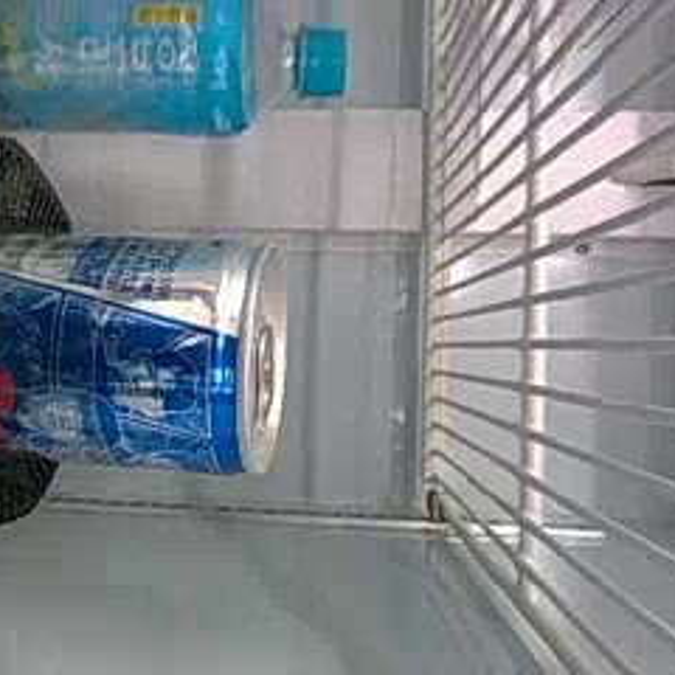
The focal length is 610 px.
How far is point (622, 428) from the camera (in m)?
0.405
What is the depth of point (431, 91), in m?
0.407
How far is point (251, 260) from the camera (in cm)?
13.0
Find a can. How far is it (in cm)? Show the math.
Location: (94, 352)
Edges: (101, 237), (101, 459)
Size in the image = 459 - 237 = 222 px
Physical size ≈ 4.9 cm
Depth = focal length × physical size / size in the image = 610 × 4.9 / 222 = 13.5 cm
